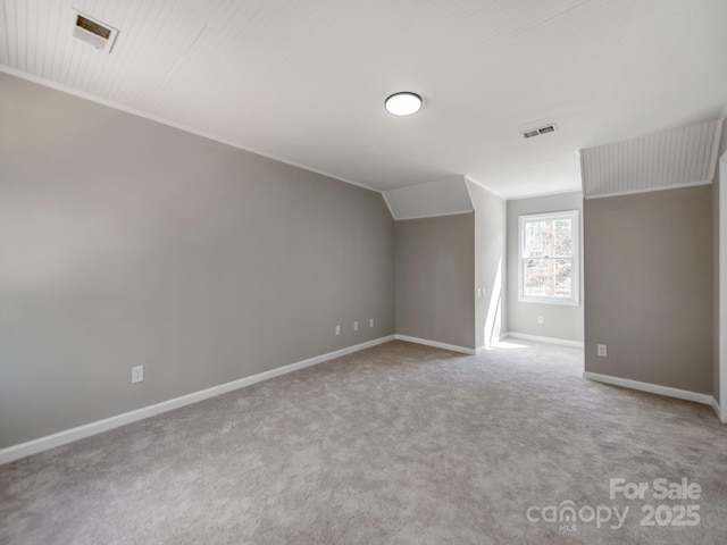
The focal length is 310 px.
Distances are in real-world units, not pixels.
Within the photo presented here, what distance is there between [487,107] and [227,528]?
3173mm

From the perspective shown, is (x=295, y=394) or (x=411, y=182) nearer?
(x=295, y=394)

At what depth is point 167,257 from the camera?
108 inches

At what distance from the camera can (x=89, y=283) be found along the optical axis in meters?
2.35

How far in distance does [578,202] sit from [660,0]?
400 cm

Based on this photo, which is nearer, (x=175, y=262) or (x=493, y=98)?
(x=493, y=98)

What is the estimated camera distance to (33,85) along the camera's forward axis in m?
2.12

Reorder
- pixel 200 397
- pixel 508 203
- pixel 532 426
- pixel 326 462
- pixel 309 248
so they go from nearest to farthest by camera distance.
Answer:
pixel 326 462 < pixel 532 426 < pixel 200 397 < pixel 309 248 < pixel 508 203

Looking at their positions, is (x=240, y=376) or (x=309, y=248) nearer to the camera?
(x=240, y=376)

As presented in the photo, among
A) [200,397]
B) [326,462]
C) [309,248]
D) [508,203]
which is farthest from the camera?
[508,203]

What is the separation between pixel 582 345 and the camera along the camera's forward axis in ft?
15.9

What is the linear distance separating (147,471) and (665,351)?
462 centimetres

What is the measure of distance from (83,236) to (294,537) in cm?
252

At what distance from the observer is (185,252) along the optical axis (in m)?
2.86

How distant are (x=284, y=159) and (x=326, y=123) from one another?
3.62 ft

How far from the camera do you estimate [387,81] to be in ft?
6.78

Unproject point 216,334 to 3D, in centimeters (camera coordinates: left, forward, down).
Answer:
(148, 308, 62)

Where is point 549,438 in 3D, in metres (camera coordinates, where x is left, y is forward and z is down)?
(-1.41, 2.33, 1.26)

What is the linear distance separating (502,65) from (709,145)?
2.34m

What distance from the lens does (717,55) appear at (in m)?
1.77

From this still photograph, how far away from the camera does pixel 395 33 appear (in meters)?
1.65

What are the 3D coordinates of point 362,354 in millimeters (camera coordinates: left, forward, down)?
(8, 4496, 1207)

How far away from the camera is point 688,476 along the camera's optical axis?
1904 mm
